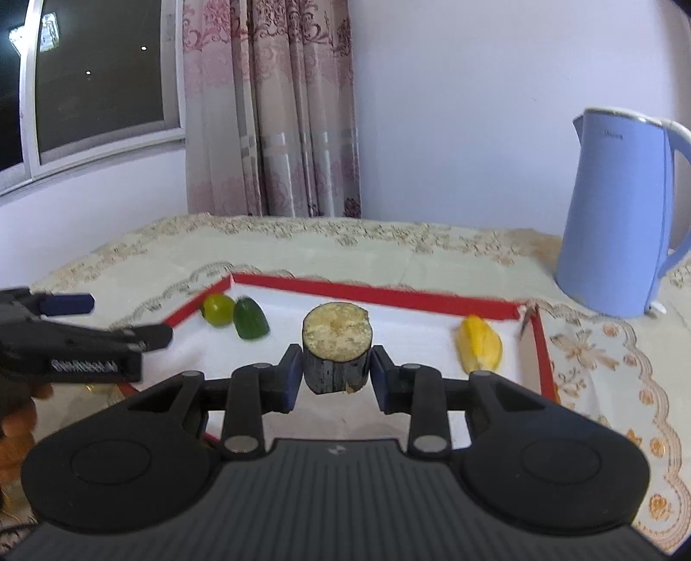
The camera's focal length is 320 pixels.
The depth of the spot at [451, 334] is 275 mm.
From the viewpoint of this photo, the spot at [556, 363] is 226 mm away.
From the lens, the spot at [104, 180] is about 819 mm away.
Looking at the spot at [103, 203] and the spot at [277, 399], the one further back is the spot at [103, 203].
